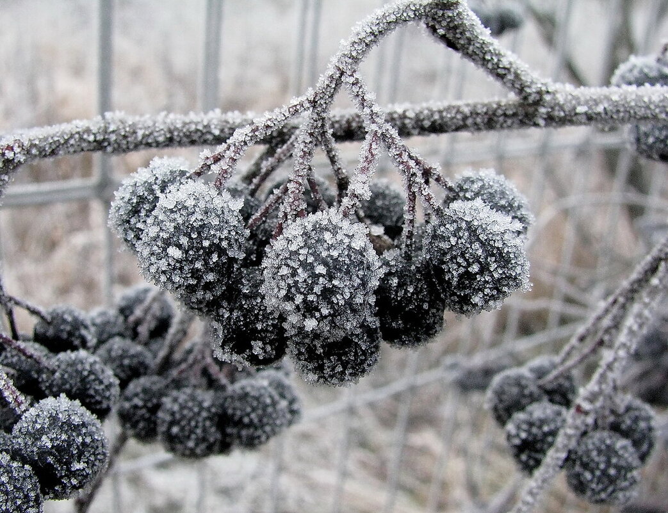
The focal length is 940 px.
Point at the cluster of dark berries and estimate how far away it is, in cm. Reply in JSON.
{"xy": [323, 265], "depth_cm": 6.9}
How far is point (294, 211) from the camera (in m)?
0.072
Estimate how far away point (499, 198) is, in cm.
8.0
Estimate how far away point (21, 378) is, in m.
0.084
